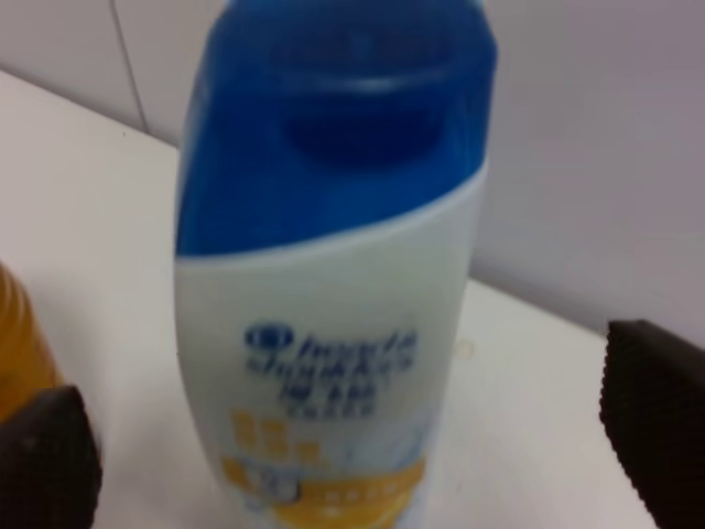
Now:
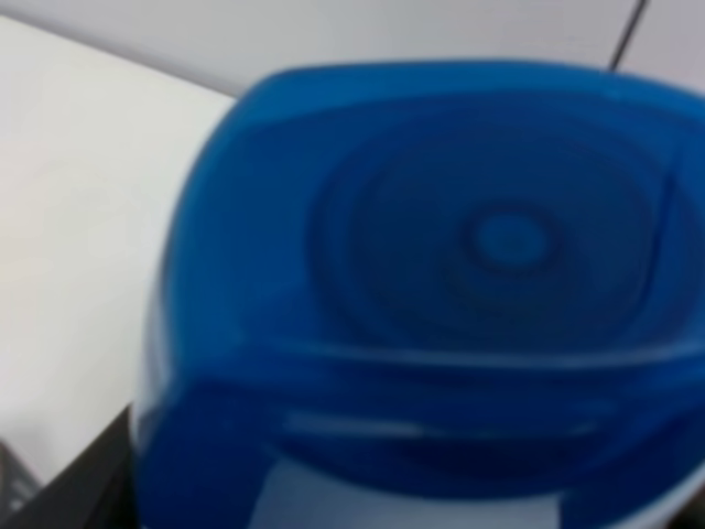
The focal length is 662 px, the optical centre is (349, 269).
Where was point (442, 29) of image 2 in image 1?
out of view
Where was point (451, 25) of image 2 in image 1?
out of view
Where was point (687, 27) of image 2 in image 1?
out of view
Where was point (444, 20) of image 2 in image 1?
out of view
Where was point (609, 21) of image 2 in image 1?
out of view
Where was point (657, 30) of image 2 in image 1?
out of view
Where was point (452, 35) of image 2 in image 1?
out of view
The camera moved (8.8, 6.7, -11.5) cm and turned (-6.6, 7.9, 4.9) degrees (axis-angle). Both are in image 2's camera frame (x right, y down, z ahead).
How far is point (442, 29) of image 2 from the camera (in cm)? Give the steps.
Match in image 1: out of view, so can't triangulate
Depth by eye: about 33.9 cm
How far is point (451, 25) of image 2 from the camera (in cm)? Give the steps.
Match in image 1: out of view, so can't triangulate
Depth by eye: about 33.7 cm
